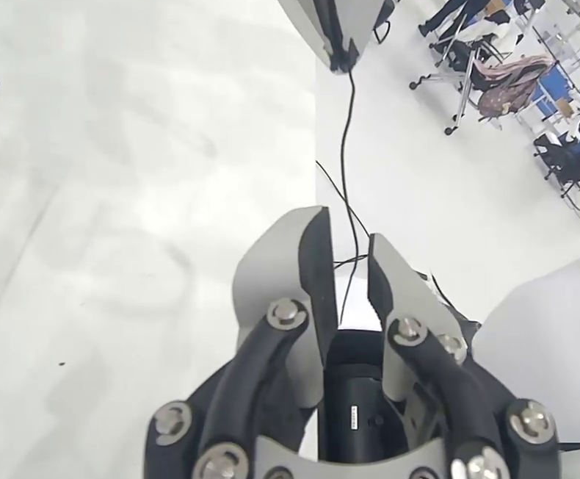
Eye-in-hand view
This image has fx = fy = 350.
The photo places the spot at pixel (x=579, y=221) at a depth of 3.7 meters.
Relative to the camera, the spot at pixel (x=54, y=209) sits at a depth of 0.2 meters.
From the lens, the spot at pixel (x=537, y=67) is about 2.3 meters away.
The distance between the lens and the spot at pixel (x=487, y=206) is 2.6 meters.
